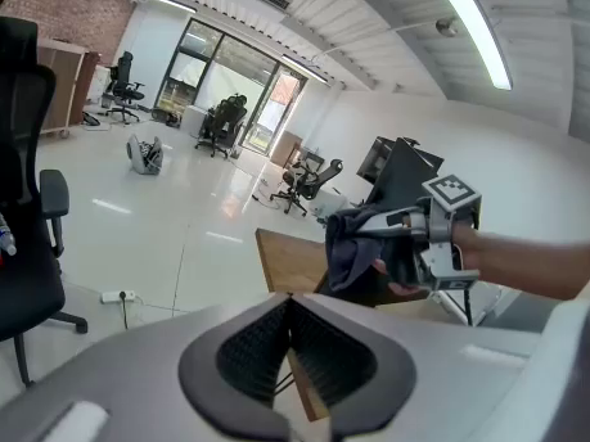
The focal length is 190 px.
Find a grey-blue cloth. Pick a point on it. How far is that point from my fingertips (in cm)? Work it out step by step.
Where the fingertips would meet: pixel (298, 290), depth ≈ 11.0 cm
Grey-blue cloth: pixel (350, 255), depth ≈ 26.1 cm
Ahead = object depth - fingertip depth = 26.1 - 11.0 = 15.1 cm
Right of the fingertips ≈ 8.4 cm
Down from the fingertips ≈ 2.3 cm
Distance = √(ahead² + right² + down²) = √(15.1² + 8.4² + 2.3²) = 17.4 cm
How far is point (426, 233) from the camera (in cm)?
22.2
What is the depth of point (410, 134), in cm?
257.0
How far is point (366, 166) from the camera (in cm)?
277.4
